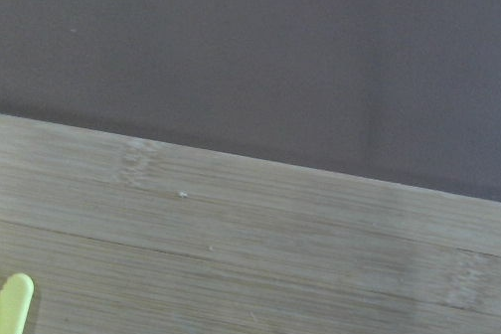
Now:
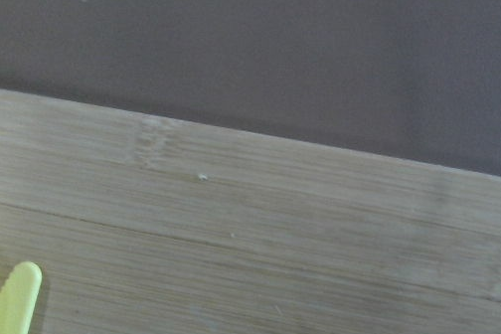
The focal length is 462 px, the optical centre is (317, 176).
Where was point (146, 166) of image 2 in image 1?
[131, 185]
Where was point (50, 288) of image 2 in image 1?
[41, 298]
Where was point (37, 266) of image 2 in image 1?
[29, 278]
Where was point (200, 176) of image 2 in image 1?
[180, 194]
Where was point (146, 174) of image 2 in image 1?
[131, 192]
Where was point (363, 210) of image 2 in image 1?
[330, 224]
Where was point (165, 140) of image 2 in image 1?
[148, 161]
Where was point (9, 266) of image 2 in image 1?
[3, 278]
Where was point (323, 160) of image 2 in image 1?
[293, 179]
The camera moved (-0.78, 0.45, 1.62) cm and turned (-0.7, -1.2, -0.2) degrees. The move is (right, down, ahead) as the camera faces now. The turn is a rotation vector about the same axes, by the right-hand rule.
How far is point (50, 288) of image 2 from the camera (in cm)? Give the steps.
Match in image 1: (41, 298)
Lens distortion: small
Corrected for the turn = (41, 298) rotated by (0.7, 1.2, 0.2) degrees = (54, 290)
Parallax in x = 54 - 50 = 4 px, too small to triangulate
Depth by eye ~ 17.2 cm
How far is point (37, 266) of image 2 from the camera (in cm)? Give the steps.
Match in image 1: (29, 278)
Lens distortion: small
Corrected for the turn = (29, 278) rotated by (0.7, 1.2, 0.2) degrees = (43, 270)
Parallax in x = 43 - 37 = 6 px, too small to triangulate
Depth by eye ~ 17.0 cm
